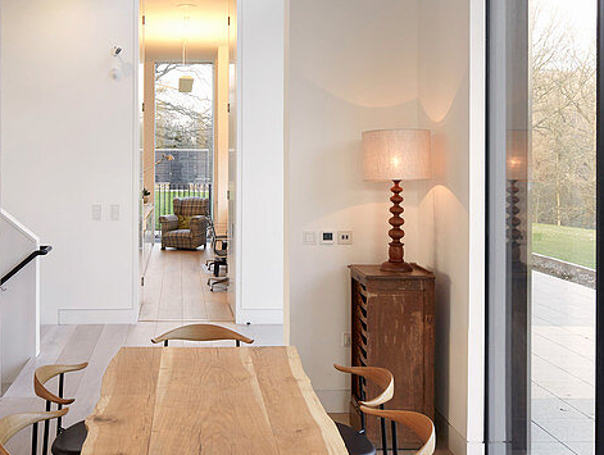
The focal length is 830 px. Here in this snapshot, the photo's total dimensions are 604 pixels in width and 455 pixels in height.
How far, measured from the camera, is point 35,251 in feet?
21.7

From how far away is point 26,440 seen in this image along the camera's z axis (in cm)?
443

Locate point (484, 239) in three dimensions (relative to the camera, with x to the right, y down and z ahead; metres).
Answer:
(0.86, 0.06, 4.33)

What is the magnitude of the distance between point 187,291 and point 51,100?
128 inches

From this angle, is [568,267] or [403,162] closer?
[568,267]

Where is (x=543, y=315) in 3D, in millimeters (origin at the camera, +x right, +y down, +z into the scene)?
(979, 374, 3726)

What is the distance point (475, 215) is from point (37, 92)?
4866 millimetres

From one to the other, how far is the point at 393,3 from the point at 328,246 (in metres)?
1.50

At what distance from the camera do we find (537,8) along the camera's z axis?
12.5 feet

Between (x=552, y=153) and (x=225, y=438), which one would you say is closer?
(x=225, y=438)

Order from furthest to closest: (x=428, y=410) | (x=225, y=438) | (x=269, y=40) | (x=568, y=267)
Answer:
(x=269, y=40) > (x=428, y=410) > (x=568, y=267) > (x=225, y=438)

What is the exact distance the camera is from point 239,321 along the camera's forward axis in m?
8.14

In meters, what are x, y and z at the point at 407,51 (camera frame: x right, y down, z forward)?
(0.59, -1.04, 5.19)

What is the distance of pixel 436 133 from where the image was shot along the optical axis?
4.81 m

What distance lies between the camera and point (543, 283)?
373cm

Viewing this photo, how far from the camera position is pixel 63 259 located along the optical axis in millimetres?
7766

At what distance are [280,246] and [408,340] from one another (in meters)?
3.75

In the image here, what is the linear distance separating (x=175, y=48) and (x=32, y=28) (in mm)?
5744

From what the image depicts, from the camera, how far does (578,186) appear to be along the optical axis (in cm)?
341

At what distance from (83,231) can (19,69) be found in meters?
1.66

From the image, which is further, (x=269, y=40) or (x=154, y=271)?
(x=154, y=271)

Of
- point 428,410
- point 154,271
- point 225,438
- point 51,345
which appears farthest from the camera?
point 154,271

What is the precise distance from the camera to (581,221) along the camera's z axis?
3368mm
